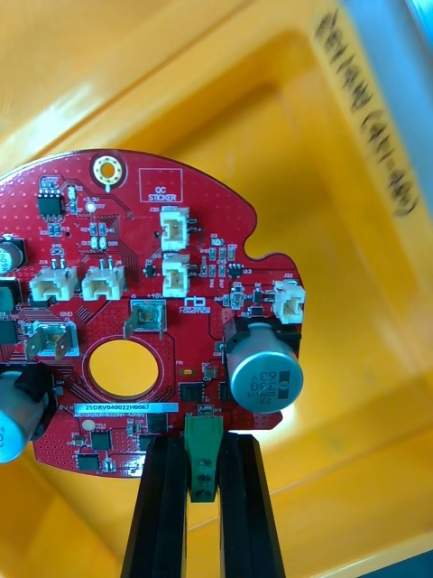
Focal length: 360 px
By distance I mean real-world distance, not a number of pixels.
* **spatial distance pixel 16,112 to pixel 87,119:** 4.3 cm.
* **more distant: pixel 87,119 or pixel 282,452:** Pixel 282,452.
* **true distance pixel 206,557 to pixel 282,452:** 10.7 cm.
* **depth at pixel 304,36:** 13.5 cm.
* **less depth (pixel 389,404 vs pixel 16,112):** Pixel 16,112.
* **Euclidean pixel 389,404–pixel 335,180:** 17.0 cm.
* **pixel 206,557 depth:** 28.3 cm.
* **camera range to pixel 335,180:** 21.1 cm.
